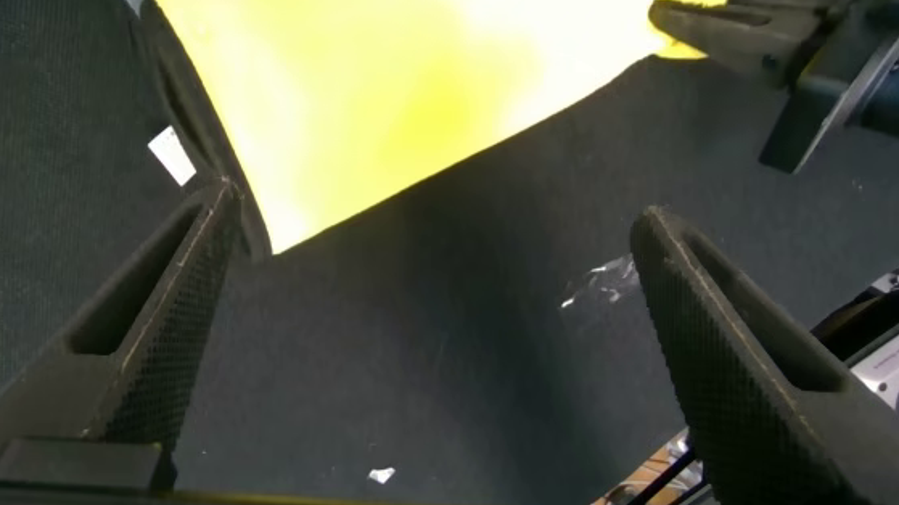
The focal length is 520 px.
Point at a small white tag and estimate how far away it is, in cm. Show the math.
Pixel: (166, 145)
Edges: (159, 136), (191, 176)
Size in the image = sqrt((191 - 159)^2 + (176 - 136)^2) = 51 px
Real size: about 2.3 cm
Depth = focal length * real size / size in the image = 520 * 2.3 / 51 = 23.5 cm
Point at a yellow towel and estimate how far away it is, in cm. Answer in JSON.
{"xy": [377, 71], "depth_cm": 24.4}
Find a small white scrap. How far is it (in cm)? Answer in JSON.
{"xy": [380, 475], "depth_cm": 31.5}
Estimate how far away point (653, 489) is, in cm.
37.9
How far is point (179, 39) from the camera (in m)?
0.223
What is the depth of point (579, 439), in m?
0.347
